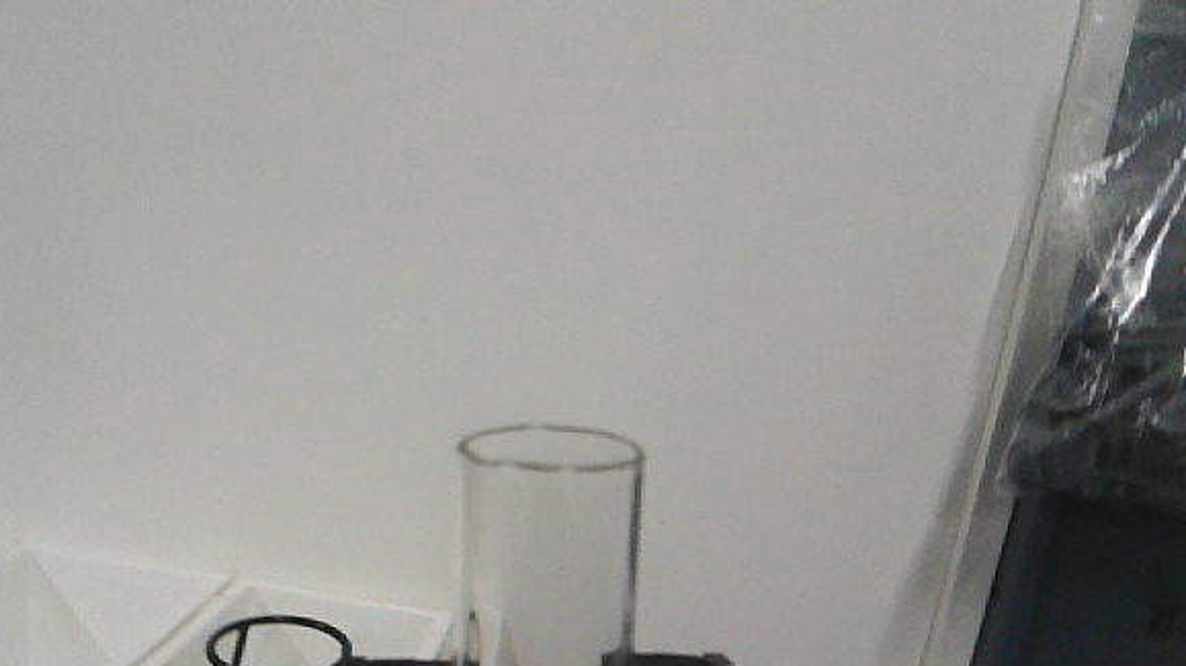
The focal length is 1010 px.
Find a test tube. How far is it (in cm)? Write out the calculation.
Location: (549, 593)
Edge pixels: (463, 603), (633, 612)
Span in pixels = sqrt((633 - 463)^2 + (612 - 603)^2) = 170 px
Real span: about 2.1 cm
Depth = focal length * real span / span in pixels = 1010 * 2.1 / 170 = 12.5 cm
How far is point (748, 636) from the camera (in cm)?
67.6
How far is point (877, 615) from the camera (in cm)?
66.3
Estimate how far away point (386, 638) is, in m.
0.69
